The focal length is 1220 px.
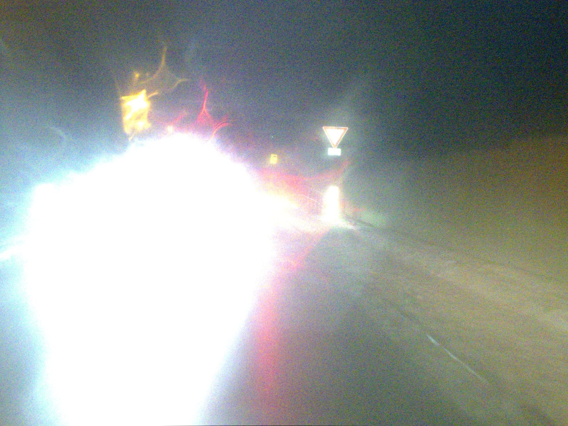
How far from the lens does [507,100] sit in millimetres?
37510

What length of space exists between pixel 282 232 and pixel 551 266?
872 cm

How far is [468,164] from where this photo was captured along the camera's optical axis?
24.7 meters

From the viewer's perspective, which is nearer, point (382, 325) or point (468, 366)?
point (468, 366)

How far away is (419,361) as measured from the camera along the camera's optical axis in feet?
35.2

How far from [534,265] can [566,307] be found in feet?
17.6

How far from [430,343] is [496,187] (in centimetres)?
1073

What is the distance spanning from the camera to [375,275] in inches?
760

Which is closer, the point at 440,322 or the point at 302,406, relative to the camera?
the point at 302,406

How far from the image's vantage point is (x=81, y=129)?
131ft

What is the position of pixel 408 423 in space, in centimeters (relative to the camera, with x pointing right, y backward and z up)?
(80, -787, -135)

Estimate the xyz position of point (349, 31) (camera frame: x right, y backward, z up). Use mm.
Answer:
(2161, -40033, 5945)

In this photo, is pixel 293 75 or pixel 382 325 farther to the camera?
pixel 293 75

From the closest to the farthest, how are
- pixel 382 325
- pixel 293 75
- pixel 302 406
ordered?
pixel 302 406, pixel 382 325, pixel 293 75

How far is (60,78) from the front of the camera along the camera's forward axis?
131ft

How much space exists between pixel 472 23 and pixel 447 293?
110ft

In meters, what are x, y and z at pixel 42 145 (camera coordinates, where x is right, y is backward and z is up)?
(-7.95, -39.85, 2.22)

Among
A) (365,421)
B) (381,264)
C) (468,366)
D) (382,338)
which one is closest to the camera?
(365,421)

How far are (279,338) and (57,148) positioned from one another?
28.9 metres

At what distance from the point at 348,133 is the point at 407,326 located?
89.8ft

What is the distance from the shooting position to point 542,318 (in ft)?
43.7

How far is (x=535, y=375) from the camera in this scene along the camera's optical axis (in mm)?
9425

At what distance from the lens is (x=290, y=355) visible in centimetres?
1094
